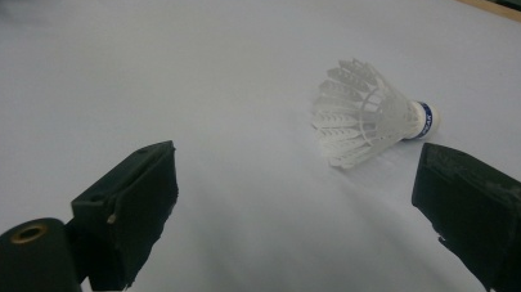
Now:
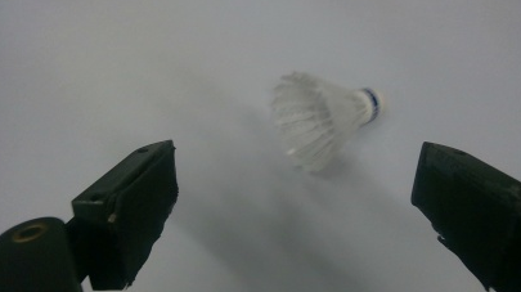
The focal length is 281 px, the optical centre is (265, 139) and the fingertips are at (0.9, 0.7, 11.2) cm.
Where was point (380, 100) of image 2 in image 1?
[433, 116]
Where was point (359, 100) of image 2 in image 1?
[413, 111]
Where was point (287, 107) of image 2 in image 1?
[331, 108]
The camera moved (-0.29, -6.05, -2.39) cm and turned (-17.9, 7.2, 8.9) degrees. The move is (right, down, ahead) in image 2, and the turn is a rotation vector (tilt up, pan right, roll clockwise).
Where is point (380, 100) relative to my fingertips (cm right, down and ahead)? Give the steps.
Same point in image 1: (433, 116)
Lens distortion: small
Corrected for the turn = (433, 116) rotated by (17.9, -7.2, -8.9) degrees = (388, 2)
Disparity in y = 2 - 100 = -98 px
Pixels from centre = 2 - 139 = -137 px
Depth = (focal length · move down - pixels from centre · move ahead) / disparity = (281 · (-6.05) - (-137) · (-2.39)) / (-98) = (-1700.05 - 327.43) / (-98) = -2027.48 / (-98) = 20.7 cm
Right of the camera = (x - centre x) · depth / focal length = (380 - 265) · 20.7 / 281 = 8.5 cm
Down from the camera = (y - centre y) · depth / focal length = (100 - 139) · 20.7 / 281 = -2.9 cm
From the fingertips = (right, down, depth) - fingertips = (8.5, -2.9, 20.7) - (0.9, 0.7, 11.2) = (7.6, -3.6, 9.5) cm
Between the fingers? no
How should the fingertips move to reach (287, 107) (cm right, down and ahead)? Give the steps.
Same point in image 1: (331, 108)
Lens distortion: small
Corrected for the turn = (331, 108) rotated by (17.9, -7.2, -8.9) degrees = (286, 7)
Disparity in y = 7 - 107 = -100 px
Pixels from centre = 7 - 139 = -132 px
Depth = (focal length · move down - pixels from centre · move ahead) / disparity = (281 · (-6.05) - (-132) · (-2.39)) / (-100) = (-1700.05 - 315.48) / (-100) = -2015.53 / (-100) = 20.2 cm
Right of the camera = (x - centre x) · depth / focal length = (287 - 265) · 20.2 / 281 = 1.6 cm
Down from the camera = (y - centre y) · depth / focal length = (107 - 139) · 20.2 / 281 = -2.3 cm
From the fingertips = (right, down, depth) - fingertips = (1.6, -2.3, 20.2) - (0.9, 0.7, 11.2) = (0.7, -3.0, 9.0) cm
Between the fingers? no
